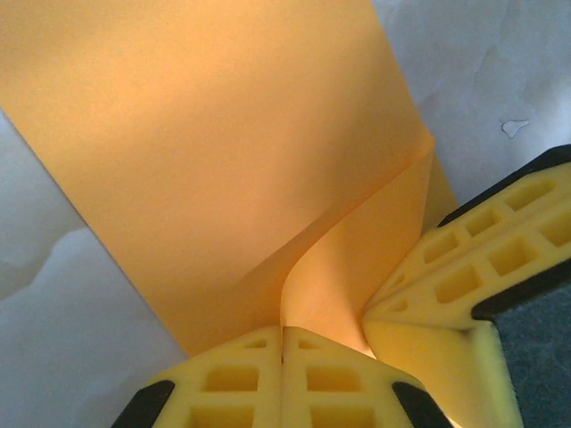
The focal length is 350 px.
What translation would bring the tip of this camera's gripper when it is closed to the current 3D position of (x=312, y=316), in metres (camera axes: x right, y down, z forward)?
(0.008, -0.007, 0.002)

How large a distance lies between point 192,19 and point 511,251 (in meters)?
0.088

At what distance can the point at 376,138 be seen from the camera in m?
0.106

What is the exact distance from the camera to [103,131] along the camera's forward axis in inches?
2.99

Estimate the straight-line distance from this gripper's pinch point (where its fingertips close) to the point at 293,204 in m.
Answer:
0.038

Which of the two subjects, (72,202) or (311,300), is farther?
(311,300)

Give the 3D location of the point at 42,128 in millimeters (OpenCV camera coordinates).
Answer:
(-49, -18, 71)

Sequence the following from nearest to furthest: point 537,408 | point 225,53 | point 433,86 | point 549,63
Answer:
point 537,408, point 225,53, point 433,86, point 549,63

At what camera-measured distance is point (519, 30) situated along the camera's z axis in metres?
0.133

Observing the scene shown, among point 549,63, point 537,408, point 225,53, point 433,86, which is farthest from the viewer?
point 549,63

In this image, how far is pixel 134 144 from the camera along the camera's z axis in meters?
0.079

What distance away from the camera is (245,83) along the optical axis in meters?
0.089

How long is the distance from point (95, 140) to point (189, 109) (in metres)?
0.022

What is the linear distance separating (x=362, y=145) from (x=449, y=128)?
0.038 metres

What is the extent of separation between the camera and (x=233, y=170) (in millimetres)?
88

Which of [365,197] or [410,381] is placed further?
[365,197]

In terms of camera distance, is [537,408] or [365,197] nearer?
[537,408]

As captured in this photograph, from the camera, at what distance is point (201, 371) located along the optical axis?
68 millimetres

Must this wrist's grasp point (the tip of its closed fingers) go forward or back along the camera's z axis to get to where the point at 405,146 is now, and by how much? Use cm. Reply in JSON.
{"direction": "forward", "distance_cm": 1.8}

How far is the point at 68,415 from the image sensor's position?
75mm

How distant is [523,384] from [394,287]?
0.127 ft

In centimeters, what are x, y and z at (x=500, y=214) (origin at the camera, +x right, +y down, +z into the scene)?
(5.4, -0.1, 8.5)

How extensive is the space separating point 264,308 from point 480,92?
0.108 meters

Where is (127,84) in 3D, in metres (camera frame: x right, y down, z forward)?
(-0.034, -0.030, 0.077)

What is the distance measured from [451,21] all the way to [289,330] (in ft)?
0.374

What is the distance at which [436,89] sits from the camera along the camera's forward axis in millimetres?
116

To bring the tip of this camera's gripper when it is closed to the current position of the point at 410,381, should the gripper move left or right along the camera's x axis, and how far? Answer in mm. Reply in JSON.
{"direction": "right", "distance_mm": 24}
